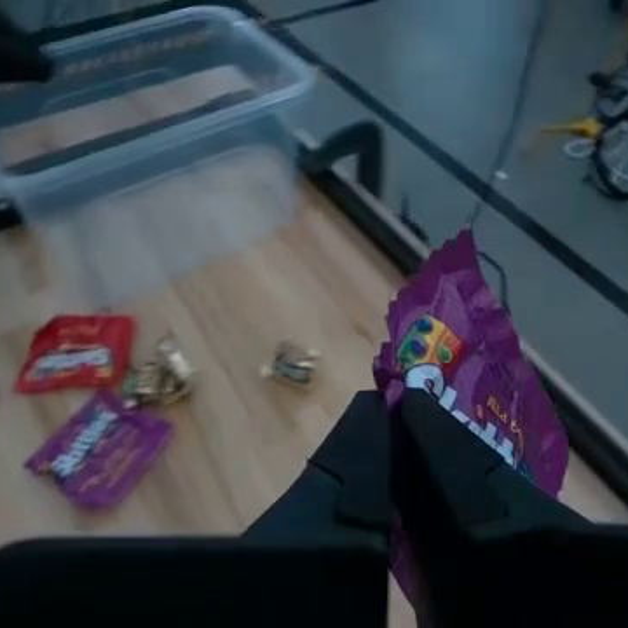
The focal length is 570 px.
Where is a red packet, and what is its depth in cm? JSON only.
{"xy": [79, 354], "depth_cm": 44.3}
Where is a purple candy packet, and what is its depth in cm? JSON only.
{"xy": [450, 354], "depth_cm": 11.8}
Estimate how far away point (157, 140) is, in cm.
38.9
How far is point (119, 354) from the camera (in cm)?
44.9
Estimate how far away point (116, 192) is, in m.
0.413
